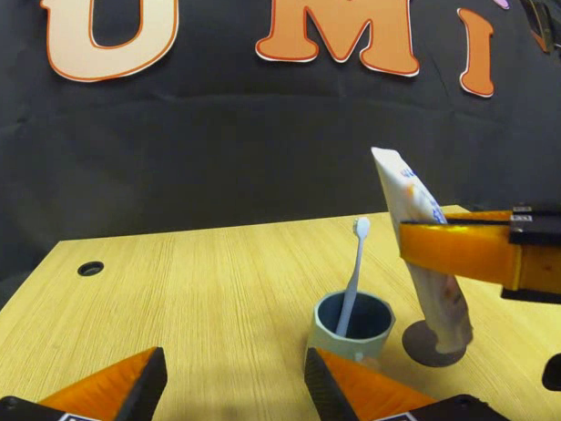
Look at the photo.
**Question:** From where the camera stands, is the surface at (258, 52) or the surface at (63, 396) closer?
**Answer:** The surface at (63, 396)

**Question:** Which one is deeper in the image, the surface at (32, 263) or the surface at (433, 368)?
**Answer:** The surface at (32, 263)

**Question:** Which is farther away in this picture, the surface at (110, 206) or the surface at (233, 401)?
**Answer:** The surface at (110, 206)

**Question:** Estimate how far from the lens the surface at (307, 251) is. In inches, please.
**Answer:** Roughly 23.0 inches

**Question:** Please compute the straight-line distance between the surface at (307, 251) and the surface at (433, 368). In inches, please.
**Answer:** Roughly 14.1 inches

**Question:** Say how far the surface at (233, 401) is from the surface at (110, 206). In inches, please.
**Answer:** Roughly 20.4 inches

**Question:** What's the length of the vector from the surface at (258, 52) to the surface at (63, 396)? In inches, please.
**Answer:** Roughly 23.9 inches

